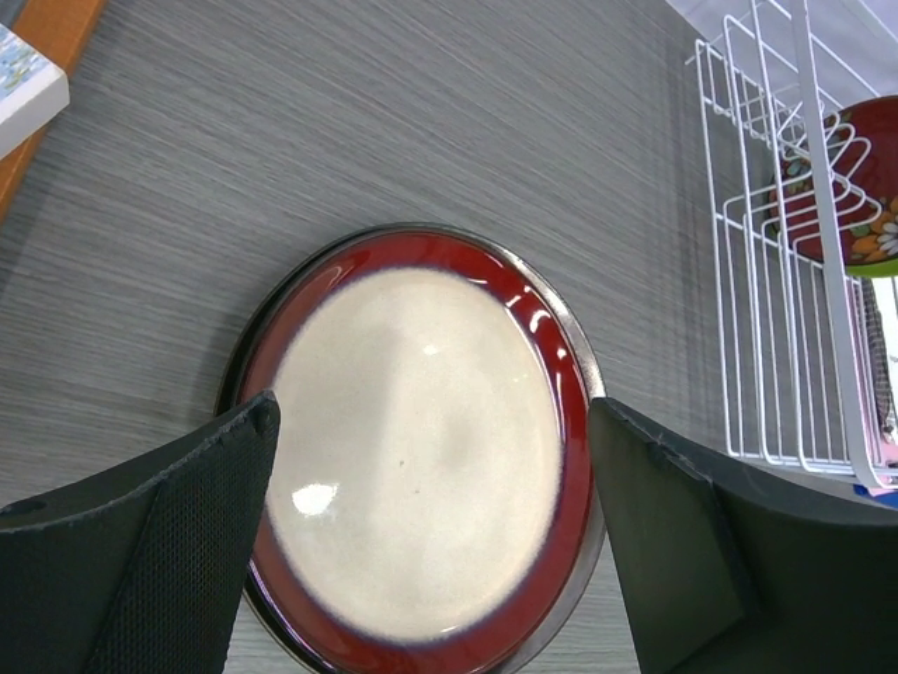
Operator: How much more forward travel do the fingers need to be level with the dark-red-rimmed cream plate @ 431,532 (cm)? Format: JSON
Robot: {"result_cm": 1.8}
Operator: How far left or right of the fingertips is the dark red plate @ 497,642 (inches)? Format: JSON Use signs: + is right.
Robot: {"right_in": 1.0}
